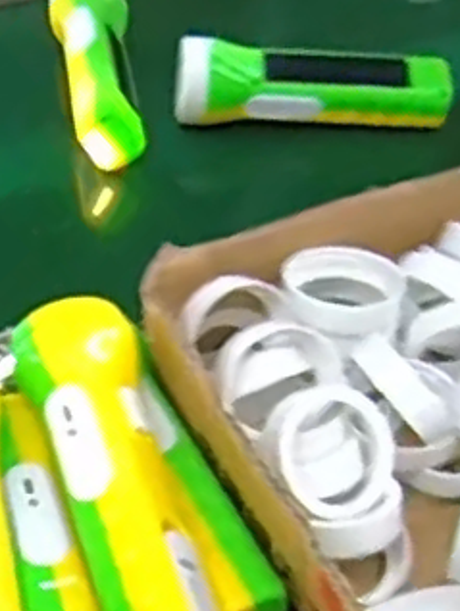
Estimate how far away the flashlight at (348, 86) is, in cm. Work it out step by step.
Opposite edges: (175, 83), (454, 84)
True size ~ 17.5 cm
Apparent size = sqrt((454 - 175)**2 + (84 - 83)**2) = 279 px
Focal length ~ 1100 px
Depth = focal length * true size / apparent size = 1100 * 17.5 / 279 = 69.0 cm
